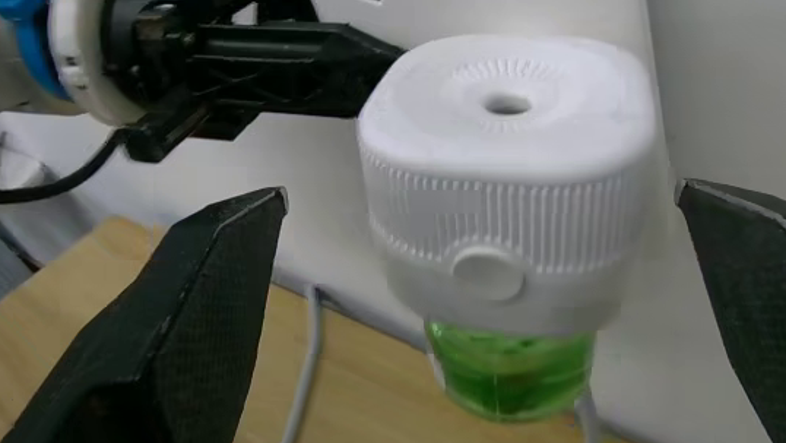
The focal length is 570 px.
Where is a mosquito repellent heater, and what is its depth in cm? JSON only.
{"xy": [506, 176], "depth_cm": 9.0}
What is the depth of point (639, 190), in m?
0.094
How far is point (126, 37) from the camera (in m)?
0.161
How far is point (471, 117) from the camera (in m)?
0.105
